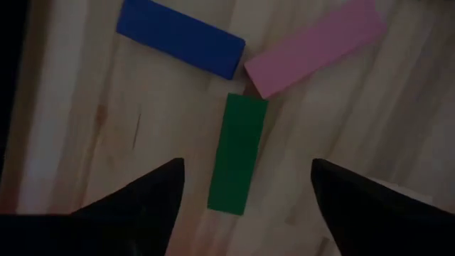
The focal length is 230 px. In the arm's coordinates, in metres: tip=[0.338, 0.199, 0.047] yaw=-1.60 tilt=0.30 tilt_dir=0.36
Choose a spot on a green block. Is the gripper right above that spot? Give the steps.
Green block: at (238, 153)
Where the gripper would land: (251, 158)
Offset right in the picture ≈ -0.008 m
Offset up in the picture ≈ 0.003 m
Picture right, in the arm's axes = (cos(yaw), sin(yaw)) = (cos(-1.60), sin(-1.60)) = (-0.029, -1.000)
Picture up, in the arm's axes = (-sin(yaw), cos(yaw)) = (1.000, -0.029)
Move = offset right × picture right + offset up × picture up = -0.008 × (-0.029, -1.000) + 0.003 × (1.000, -0.029) = (0.003, 0.008) m
New position = tip + move = (0.338, 0.199) + (0.003, 0.008) = (0.341, 0.207) m
Distance to move = √(0.003² + 0.008²) = 0.009 m
Lined up (within 0.02 m)? 0.009 < 0.02, so yes
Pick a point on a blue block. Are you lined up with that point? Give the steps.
Blue block: at (180, 37)
Where the gripper would land: (251, 158)
Offset right in the picture ≈ -0.041 m
Offset up in the picture ≈ 0.071 m
Picture right, in the arm's axes = (cos(yaw), sin(yaw)) = (cos(-1.60), sin(-1.60)) = (-0.029, -1.000)
Picture up, in the arm's axes = (-sin(yaw), cos(yaw)) = (1.000, -0.029)
Move = offset right × picture right + offset up × picture up = -0.041 × (-0.029, -1.000) + 0.071 × (1.000, -0.029) = (0.072, 0.039) m
New position = tip + move = (0.338, 0.199) + (0.072, 0.039) = (0.410, 0.238) m
Distance to move = √(0.072² + 0.039²) = 0.082 m
Lined up (within 0.02 m)? 0.082 ≥ 0.02, so no
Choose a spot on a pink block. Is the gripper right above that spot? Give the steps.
Pink block: at (317, 46)
Where the gripper would land: (251, 158)
Offset right in the picture ≈ 0.036 m
Offset up in the picture ≈ 0.064 m
Picture right, in the arm's axes = (cos(yaw), sin(yaw)) = (cos(-1.60), sin(-1.60)) = (-0.029, -1.000)
Picture up, in the arm's axes = (-sin(yaw), cos(yaw)) = (1.000, -0.029)
Move = offset right × picture right + offset up × picture up = 0.036 × (-0.029, -1.000) + 0.064 × (1.000, -0.029) = (0.063, -0.038) m
New position = tip + move = (0.338, 0.199) + (0.063, -0.038) = (0.401, 0.161) m
Distance to move = √(0.063² + (-0.038)²) = 0.074 m
Lined up (within 0.02 m)? 0.074 ≥ 0.02, so no
